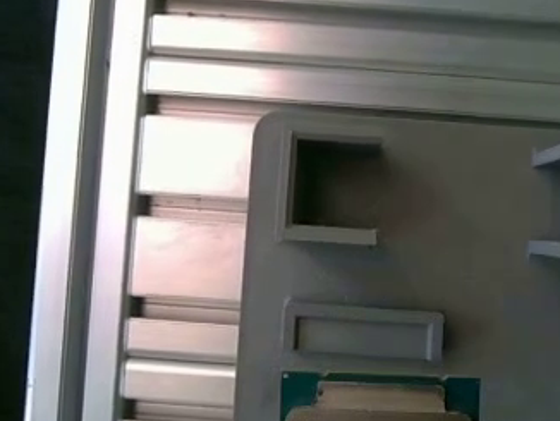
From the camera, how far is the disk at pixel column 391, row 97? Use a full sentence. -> I can't tell, because I don't see any disk.
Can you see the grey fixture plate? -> Yes
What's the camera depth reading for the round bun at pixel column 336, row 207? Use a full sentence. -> I can't answer that: there isn't a round bun in the photo.
